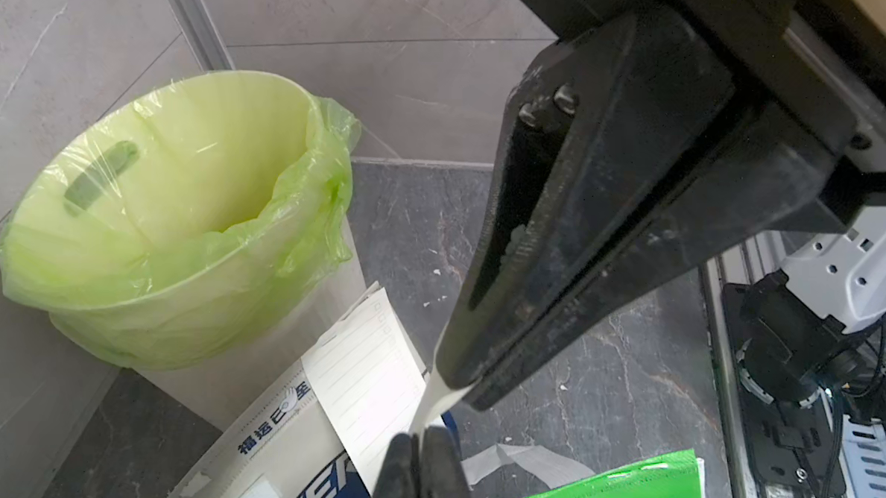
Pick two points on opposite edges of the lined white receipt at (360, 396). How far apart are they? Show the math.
Actual size ≈ 6.9 cm
Edge pixels: (327, 415), (416, 366)
Size in pixels = √((416 - 327)² + (415 - 366)²) = 102 px
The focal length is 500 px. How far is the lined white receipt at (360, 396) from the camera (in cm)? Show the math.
Distance = focal length · actual size / size in pixels = 500 · 6.9 / 102 = 33.8 cm
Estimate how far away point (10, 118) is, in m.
0.537
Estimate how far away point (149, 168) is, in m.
0.522
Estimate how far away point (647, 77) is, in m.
0.087
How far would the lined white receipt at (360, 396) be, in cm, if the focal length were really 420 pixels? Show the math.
Distance = focal length · actual size / size in pixels = 420 · 6.9 / 102 = 28.4 cm
